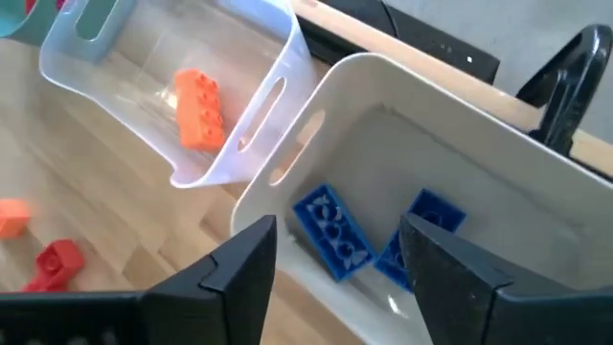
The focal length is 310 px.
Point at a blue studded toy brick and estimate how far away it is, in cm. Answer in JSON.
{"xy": [332, 229], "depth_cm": 22.8}
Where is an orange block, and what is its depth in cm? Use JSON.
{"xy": [13, 207], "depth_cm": 35.1}
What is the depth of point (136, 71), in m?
0.331
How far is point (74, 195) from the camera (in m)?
0.337
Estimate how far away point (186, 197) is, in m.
0.296
